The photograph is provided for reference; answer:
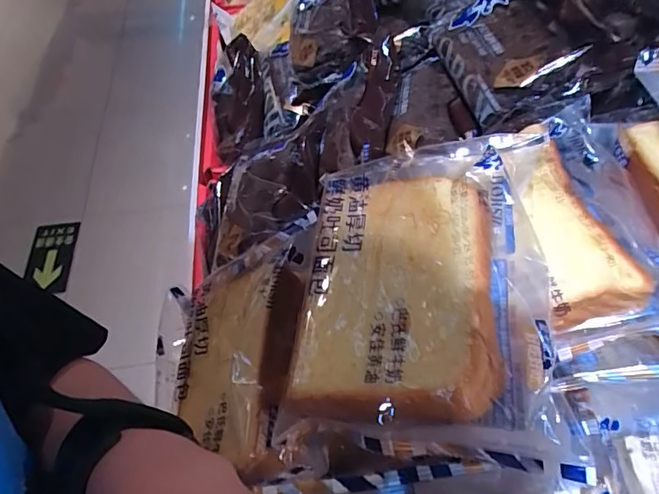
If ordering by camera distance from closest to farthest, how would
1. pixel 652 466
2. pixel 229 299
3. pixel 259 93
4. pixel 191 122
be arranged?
pixel 652 466
pixel 229 299
pixel 259 93
pixel 191 122

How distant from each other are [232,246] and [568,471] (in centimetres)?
23.2

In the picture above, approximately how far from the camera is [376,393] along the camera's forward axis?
18.0 cm

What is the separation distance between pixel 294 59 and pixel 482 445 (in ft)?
1.136

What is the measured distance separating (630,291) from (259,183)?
9.23 inches

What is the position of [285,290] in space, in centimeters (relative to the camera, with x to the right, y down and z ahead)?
(-2.4, 2.3, 25.7)

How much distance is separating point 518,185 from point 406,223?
0.060m

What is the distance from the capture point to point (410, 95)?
34.4 centimetres

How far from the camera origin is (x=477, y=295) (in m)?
0.185

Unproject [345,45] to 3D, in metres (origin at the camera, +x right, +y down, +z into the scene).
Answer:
(0.013, -0.166, 0.394)

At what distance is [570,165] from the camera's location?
0.810ft

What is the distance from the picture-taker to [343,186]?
0.817 ft

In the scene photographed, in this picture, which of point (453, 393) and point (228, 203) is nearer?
point (453, 393)

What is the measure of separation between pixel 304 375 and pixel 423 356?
0.050 meters

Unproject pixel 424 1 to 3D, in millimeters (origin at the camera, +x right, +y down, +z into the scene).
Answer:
(92, -239, 467)

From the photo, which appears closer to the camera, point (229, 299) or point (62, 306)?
point (229, 299)

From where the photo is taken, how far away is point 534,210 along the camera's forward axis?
0.234m

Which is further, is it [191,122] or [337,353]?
[191,122]

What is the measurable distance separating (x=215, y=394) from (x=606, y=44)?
0.281 metres

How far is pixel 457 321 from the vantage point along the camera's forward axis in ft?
0.601

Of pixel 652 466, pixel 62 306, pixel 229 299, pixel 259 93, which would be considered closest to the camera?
pixel 652 466

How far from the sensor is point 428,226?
0.704ft

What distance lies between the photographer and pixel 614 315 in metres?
0.195
